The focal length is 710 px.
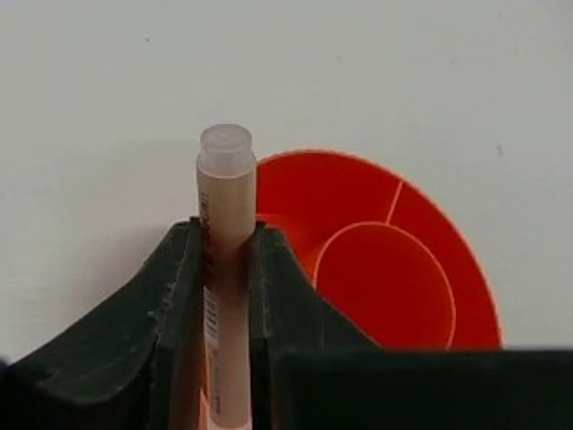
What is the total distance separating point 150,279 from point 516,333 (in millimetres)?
375

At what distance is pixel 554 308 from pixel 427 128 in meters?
0.142

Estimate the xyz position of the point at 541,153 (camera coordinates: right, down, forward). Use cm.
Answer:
(18.7, -4.6, 52.4)

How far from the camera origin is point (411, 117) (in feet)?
1.581

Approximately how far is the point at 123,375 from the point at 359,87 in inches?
16.41

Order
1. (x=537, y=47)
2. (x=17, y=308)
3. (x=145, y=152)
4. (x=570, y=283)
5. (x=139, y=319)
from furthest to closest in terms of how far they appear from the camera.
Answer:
(x=537, y=47)
(x=570, y=283)
(x=145, y=152)
(x=17, y=308)
(x=139, y=319)

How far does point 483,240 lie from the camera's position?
1.525 ft

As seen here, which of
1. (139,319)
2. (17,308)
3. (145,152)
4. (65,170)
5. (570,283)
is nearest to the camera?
(139,319)

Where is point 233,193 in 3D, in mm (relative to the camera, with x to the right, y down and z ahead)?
(-10, -4, 135)

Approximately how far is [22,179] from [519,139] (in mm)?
351

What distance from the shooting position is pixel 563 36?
0.600 meters

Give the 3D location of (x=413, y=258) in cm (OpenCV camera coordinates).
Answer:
(5.1, 1.7, 29.1)

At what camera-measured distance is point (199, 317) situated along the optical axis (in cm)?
12.7

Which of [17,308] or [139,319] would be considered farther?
[17,308]

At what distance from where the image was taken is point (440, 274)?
28.7 cm

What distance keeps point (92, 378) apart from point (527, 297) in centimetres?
42.4

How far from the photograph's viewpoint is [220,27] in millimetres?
442

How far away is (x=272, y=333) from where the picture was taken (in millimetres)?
90

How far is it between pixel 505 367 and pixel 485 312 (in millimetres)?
305

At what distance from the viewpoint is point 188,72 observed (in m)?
0.418

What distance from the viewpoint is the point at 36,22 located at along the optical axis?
387 millimetres

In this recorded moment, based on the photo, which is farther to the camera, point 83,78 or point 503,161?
point 503,161
